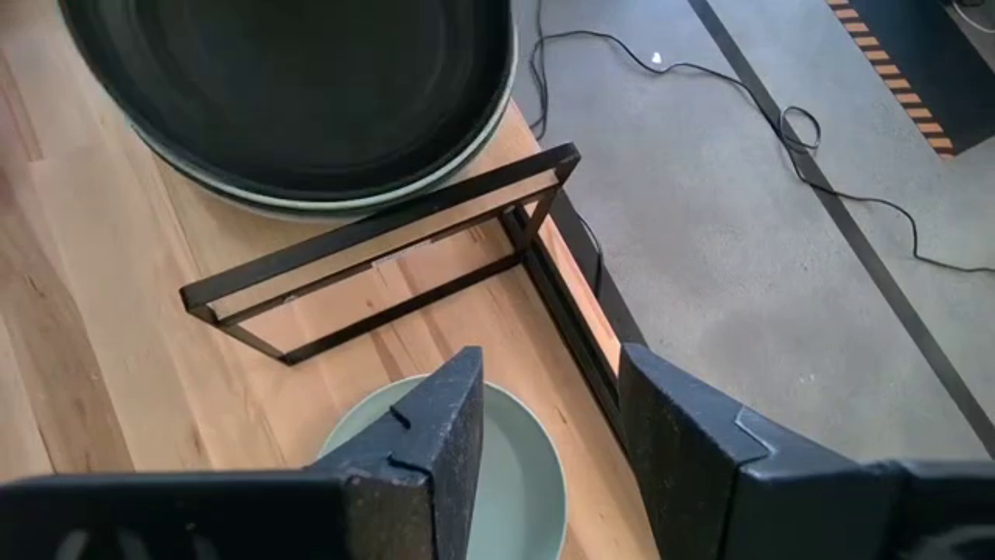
how far left right up down to get on the pale blue-grey plate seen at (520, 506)
[A] left 0.1 cm; down 24.2 cm
[B] left 0.1 cm; up 24.2 cm
[A]
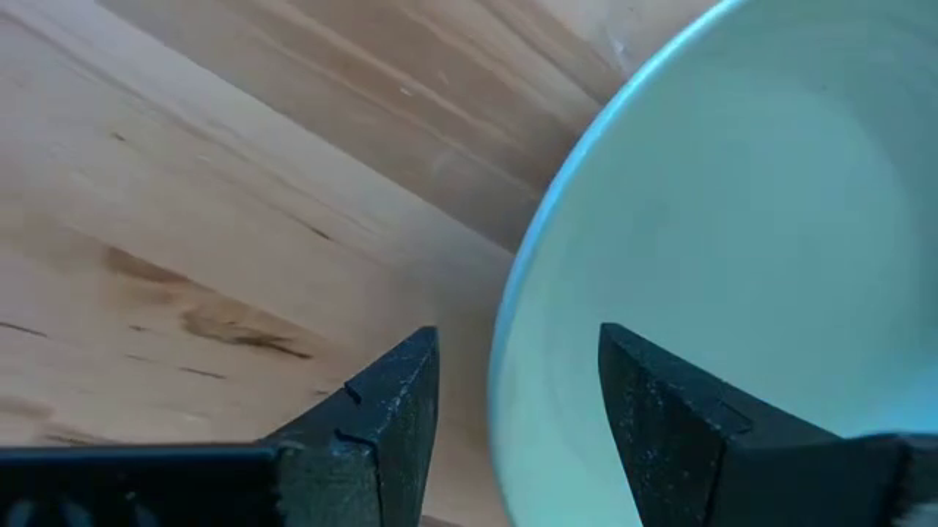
how far left right up down to get on the white plate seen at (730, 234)
[A] left 6.4 cm; up 1.4 cm
[B] right 6.4 cm; up 1.4 cm
[B]
